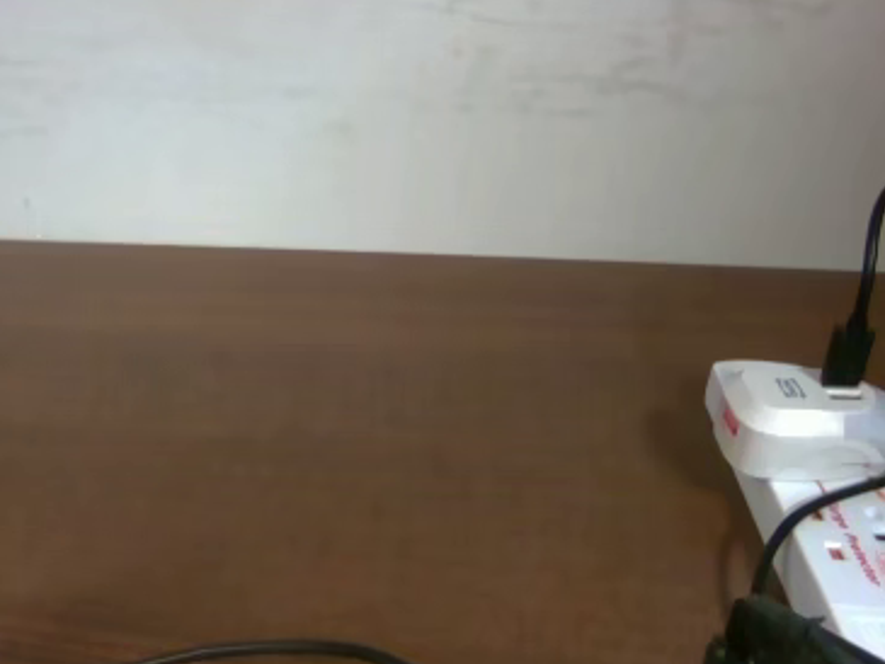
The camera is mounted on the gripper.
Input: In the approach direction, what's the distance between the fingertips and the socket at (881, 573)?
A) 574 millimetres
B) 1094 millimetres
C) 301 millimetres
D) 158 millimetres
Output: D)
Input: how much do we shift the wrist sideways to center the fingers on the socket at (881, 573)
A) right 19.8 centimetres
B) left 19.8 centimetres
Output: A)
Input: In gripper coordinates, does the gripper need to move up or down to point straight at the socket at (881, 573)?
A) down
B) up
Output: A)
